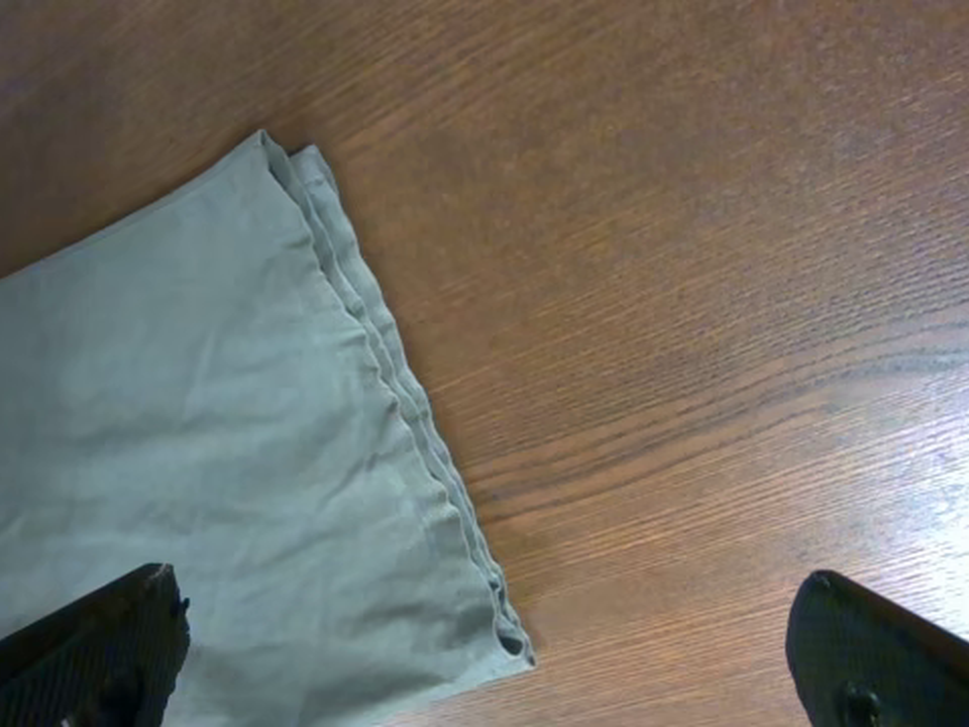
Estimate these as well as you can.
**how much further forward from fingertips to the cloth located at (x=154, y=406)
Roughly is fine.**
around 21cm

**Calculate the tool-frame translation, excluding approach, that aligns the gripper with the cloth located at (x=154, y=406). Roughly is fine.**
17cm left and 8cm down

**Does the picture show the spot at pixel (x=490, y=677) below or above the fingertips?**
below

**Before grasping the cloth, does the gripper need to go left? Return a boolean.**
true

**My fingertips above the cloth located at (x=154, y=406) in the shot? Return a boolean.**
false

